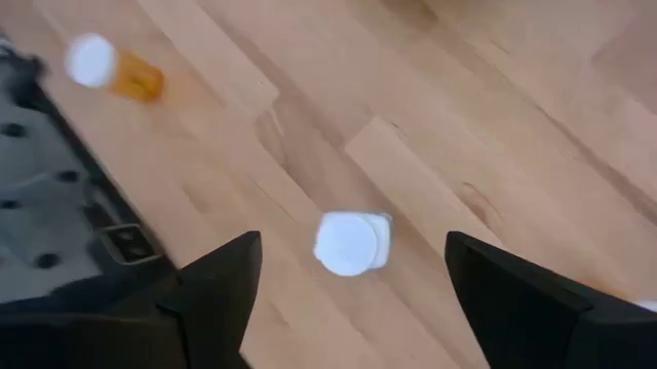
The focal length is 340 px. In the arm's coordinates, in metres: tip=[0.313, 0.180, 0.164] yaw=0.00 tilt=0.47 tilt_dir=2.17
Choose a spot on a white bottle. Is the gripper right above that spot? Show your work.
White bottle: at (351, 243)
Going straight down, the gripper lands at: (398, 213)
Gap right in the picture: about -0.022 m
Gap up in the picture: about -0.014 m
Picture right, in the arm's axes = (cos(yaw), sin(yaw)) = (cos(0.00), sin(0.00)) = (1.000, 0.000)
Picture up, in the arm's axes = (-sin(yaw), cos(yaw)) = (0.000, 1.000)
Move = gap right * picture right + gap up * picture up = -0.022 * (1.000, 0.000) + (-0.014) * (0.000, 1.000) = (-0.022, -0.014) m
Goal = tip + move = (0.313, 0.180) + (-0.022, -0.014) = (0.291, 0.166) m
Length of the move = sqrt((-0.022)^2 + (-0.014)^2) = 0.026 m
Lined up (within 0.02 m)? 0.026 >= 0.02, so no
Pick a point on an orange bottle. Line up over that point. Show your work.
Orange bottle: at (111, 68)
Going straight down, the gripper lands at: (398, 213)
Gap right in the picture: about -0.233 m
Gap up in the picture: about 0.125 m
Picture right, in the arm's axes = (cos(yaw), sin(yaw)) = (cos(0.00), sin(0.00)) = (1.000, 0.000)
Picture up, in the arm's axes = (-sin(yaw), cos(yaw)) = (0.000, 1.000)
Move = gap right * picture right + gap up * picture up = -0.233 * (1.000, 0.000) + 0.125 * (0.000, 1.000) = (-0.233, 0.125) m
Goal = tip + move = (0.313, 0.180) + (-0.233, 0.125) = (0.080, 0.305) m
Length of the move = sqrt((-0.233)^2 + 0.125^2) = 0.264 m
Lined up before moving (within 0.02 m)? 0.264 >= 0.02, so no
